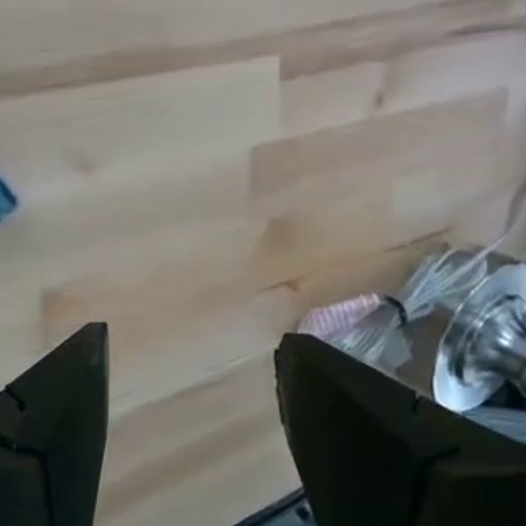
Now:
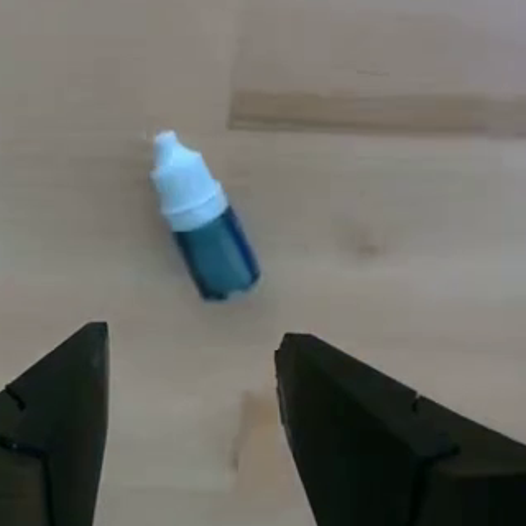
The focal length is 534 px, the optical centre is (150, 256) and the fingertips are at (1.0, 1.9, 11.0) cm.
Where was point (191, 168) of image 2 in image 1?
out of view
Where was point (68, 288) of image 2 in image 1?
out of view
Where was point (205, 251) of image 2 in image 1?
out of view
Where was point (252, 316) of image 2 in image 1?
[21, 231]
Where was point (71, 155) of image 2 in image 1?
out of view
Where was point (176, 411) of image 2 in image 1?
out of view
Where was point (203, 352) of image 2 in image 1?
out of view
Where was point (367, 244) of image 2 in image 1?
[84, 163]
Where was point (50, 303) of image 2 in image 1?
out of view
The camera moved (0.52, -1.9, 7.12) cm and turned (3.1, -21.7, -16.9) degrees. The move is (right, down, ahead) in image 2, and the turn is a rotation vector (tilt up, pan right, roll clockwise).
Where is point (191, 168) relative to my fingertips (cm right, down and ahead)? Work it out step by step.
Match in image 1: out of view, so can't triangulate
Estimated depth: about 14.1 cm
Right of the camera = (x - centre x) * depth / focal length = (191 - 150) * 14.1 / 534 = 1.1 cm
Down from the camera = (y - centre y) * depth / focal length = (168 - 256) * 14.1 / 534 = -2.3 cm
Offset = (right, down, depth) - fingertips = (1.1, -2.3, 14.1) - (1.0, 1.9, 11.0) = (0.1, -4.2, 3.1) cm
Between the fingers? no
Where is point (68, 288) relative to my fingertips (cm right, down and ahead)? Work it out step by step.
Match in image 1: out of view, so can't triangulate
Estimated depth: about 16.7 cm
Right of the camera = (x - centre x) * depth / focal length = (68 - 150) * 16.7 / 534 = -2.6 cm
Down from the camera = (y - centre y) * depth / focal length = (288 - 256) * 16.7 / 534 = 1.0 cm
Offset = (right, down, depth) - fingertips = (-2.6, 1.0, 16.7) - (1.0, 1.9, 11.0) = (-3.6, -0.9, 5.7) cm
Between the fingers? no
